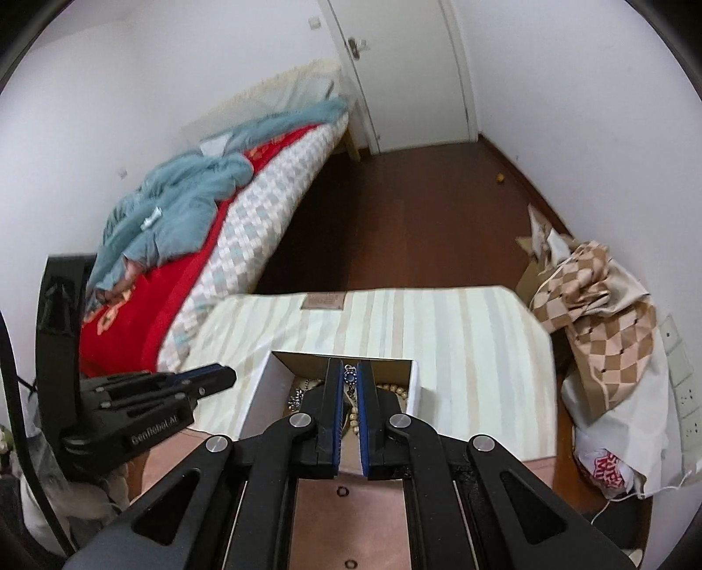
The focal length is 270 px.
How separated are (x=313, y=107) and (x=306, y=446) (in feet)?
6.24

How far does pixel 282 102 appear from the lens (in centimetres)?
163.2

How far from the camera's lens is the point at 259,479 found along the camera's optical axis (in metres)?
0.05

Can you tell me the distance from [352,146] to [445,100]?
0.85 meters

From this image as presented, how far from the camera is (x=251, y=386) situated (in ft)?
1.22

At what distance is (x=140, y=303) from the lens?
21.25 inches

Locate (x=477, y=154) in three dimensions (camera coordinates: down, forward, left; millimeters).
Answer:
(-1040, 1608, -930)

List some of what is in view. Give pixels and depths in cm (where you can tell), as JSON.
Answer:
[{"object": "open cardboard box", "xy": [272, 386], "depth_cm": 31.2}, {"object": "blue stone", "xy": [350, 376]}, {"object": "checked bag", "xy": [601, 316]}, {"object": "striped cloth", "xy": [461, 351], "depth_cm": 31.5}]

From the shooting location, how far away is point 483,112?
147.8 centimetres

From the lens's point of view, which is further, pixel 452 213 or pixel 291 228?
pixel 291 228

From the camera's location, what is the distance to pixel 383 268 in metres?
1.11

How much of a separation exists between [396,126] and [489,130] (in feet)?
2.43

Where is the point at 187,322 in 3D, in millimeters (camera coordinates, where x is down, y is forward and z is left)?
(51, 479, 329)

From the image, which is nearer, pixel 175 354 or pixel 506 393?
pixel 506 393

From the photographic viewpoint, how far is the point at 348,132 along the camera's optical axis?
71.58 inches

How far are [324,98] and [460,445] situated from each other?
2121mm

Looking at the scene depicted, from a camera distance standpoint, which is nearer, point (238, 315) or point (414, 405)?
point (414, 405)

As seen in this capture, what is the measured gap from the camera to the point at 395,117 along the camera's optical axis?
5.805 ft
